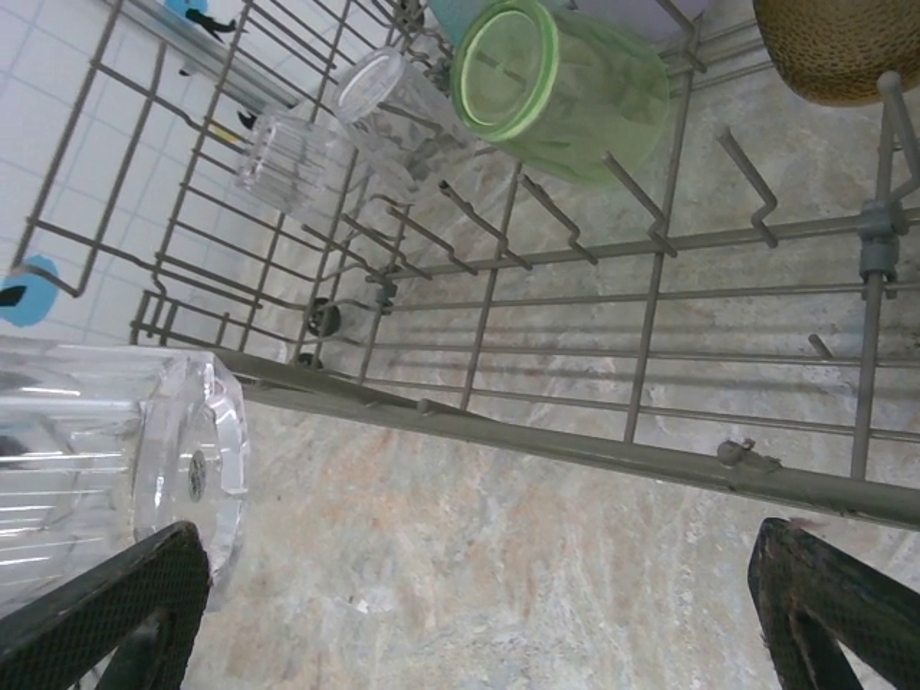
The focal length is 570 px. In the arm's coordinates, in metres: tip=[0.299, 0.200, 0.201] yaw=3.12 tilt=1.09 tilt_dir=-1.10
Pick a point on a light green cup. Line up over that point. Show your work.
Light green cup: at (561, 86)
Going straight down, the gripper lands at: (796, 585)
Gap right in the image ~ -0.020 m
Gap up in the image ~ 0.199 m
Image right, in the arm's axes = (cos(yaw), sin(yaw)) = (cos(3.12), sin(3.12)) = (-1.000, 0.022)
Image up, in the arm's axes = (-sin(yaw), cos(yaw)) = (-0.022, -1.000)
Move = gap right * image right + gap up * image up = -0.020 * (-1.000, 0.022) + 0.199 * (-0.022, -1.000) = (0.016, -0.199) m
Goal = tip + move = (0.299, 0.200) + (0.016, -0.199) = (0.315, 0.001) m
Distance to move = sqrt(0.016**2 + (-0.199)**2) = 0.200 m
Lined up before moving (within 0.02 m)? 0.200 >= 0.02, so no
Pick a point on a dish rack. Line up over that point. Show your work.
Dish rack: at (365, 298)
Going straight down, the gripper lands at: (796, 585)
Gap right in the image ~ -0.294 m
Gap up in the image ~ 0.244 m
Image right, in the arm's axes = (cos(yaw), sin(yaw)) = (cos(3.12), sin(3.12)) = (-1.000, 0.022)
Image up, in the arm's axes = (-sin(yaw), cos(yaw)) = (-0.022, -1.000)
Move = gap right * image right + gap up * image up = -0.294 * (-1.000, 0.022) + 0.244 * (-0.022, -1.000) = (0.289, -0.250) m
Goal = tip + move = (0.299, 0.200) + (0.289, -0.250) = (0.588, -0.050) m
Distance to move = sqrt(0.289**2 + (-0.250)**2) = 0.382 m
Lined up before moving (within 0.02 m)? 0.382 >= 0.02, so no
